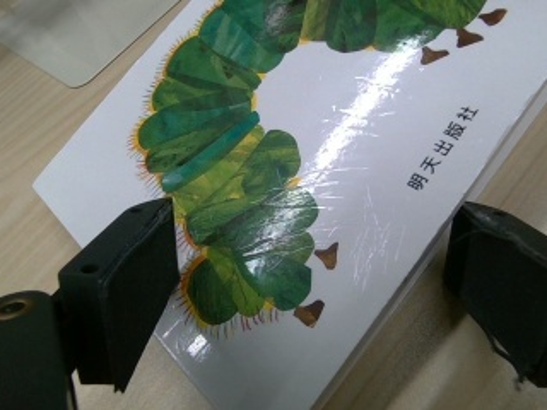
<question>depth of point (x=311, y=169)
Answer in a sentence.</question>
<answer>The distance from the camera to point (x=311, y=169) is 0.095 m.</answer>
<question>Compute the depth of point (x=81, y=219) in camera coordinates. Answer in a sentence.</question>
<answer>Point (x=81, y=219) is at a depth of 0.119 m.</answer>
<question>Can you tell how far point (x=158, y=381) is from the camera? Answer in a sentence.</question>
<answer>The distance from the camera to point (x=158, y=381) is 0.112 m.</answer>
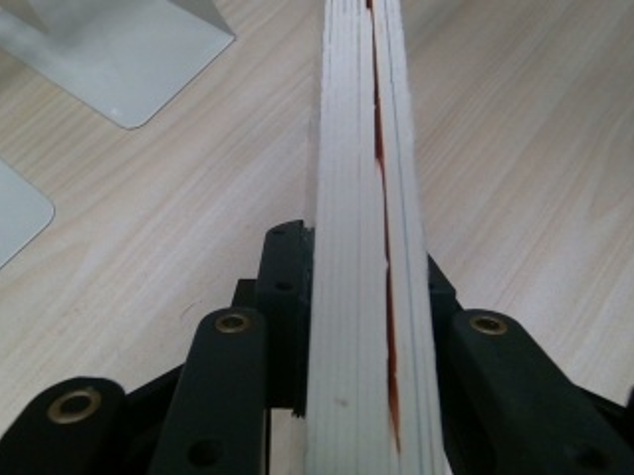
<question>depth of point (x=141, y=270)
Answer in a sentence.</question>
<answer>The distance from the camera to point (x=141, y=270) is 0.191 m.</answer>
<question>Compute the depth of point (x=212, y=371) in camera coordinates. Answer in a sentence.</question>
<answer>Point (x=212, y=371) is at a depth of 0.063 m.</answer>
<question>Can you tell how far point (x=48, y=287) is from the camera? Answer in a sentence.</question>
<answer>The distance from the camera to point (x=48, y=287) is 0.186 m.</answer>
